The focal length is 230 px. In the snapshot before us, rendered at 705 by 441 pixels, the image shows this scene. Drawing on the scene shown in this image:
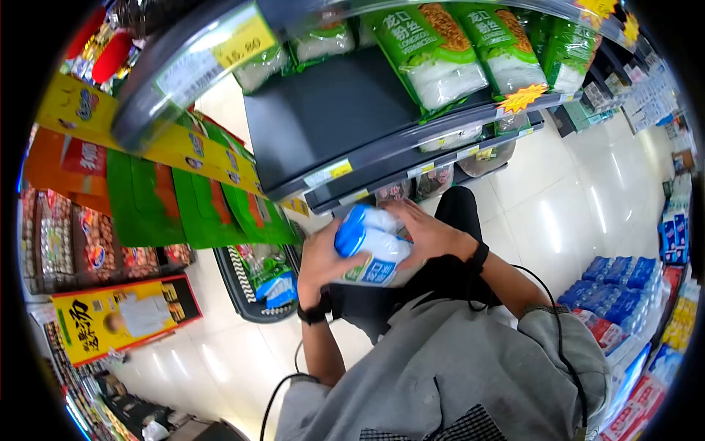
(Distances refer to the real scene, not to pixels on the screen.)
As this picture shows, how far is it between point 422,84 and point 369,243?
0.942 ft

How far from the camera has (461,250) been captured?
0.390 m

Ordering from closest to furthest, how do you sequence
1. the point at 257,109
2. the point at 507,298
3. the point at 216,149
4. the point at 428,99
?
1. the point at 216,149
2. the point at 428,99
3. the point at 507,298
4. the point at 257,109

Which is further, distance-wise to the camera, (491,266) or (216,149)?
(491,266)

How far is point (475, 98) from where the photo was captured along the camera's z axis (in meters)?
0.329

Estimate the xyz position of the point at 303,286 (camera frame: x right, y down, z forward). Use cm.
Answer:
(-10.3, 10.1, 37.0)

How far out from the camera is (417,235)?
41.5 centimetres

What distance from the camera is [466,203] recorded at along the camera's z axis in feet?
2.378

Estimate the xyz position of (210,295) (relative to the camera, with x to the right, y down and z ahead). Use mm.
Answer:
(-1076, 474, 1266)

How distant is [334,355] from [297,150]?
40.1 cm

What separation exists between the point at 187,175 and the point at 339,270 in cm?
27.6

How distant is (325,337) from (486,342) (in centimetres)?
28.7

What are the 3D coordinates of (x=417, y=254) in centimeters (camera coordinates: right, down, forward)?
(10.4, 5.0, 42.7)

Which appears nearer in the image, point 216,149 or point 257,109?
point 216,149

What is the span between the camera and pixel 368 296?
1.948ft

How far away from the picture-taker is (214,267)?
1274 millimetres

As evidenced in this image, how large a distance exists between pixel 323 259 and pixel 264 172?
19.4 cm

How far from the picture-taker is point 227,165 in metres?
0.278

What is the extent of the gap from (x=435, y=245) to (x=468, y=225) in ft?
1.150

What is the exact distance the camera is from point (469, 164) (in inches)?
34.17

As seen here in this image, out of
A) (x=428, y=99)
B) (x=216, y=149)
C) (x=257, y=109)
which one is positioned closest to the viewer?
(x=216, y=149)

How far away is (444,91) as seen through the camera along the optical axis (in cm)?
30.5

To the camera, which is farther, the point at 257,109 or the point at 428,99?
the point at 257,109
